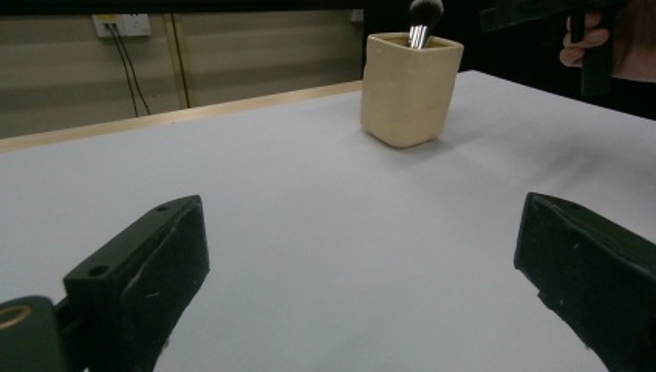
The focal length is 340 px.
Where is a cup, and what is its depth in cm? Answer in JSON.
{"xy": [409, 81], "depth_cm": 33.2}
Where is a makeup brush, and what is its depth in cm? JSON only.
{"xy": [423, 19], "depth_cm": 37.8}
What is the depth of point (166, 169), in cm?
32.1
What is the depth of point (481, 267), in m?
0.236
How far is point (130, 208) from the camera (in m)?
0.271
